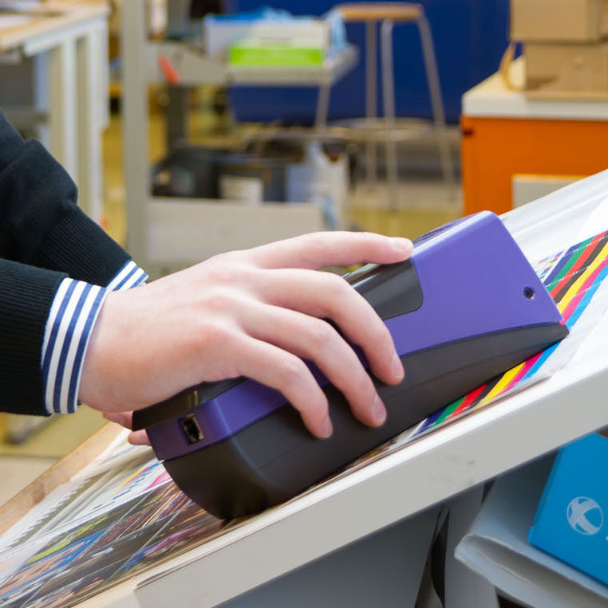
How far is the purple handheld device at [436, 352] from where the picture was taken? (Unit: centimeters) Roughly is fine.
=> About 85 cm.
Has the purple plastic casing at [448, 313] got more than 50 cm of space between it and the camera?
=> Yes
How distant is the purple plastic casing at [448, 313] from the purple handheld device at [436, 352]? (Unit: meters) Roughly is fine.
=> Around 0.02 m, point to point.
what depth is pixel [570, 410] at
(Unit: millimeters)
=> Somewhere near 738 mm.
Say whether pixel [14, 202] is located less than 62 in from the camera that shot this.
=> Yes
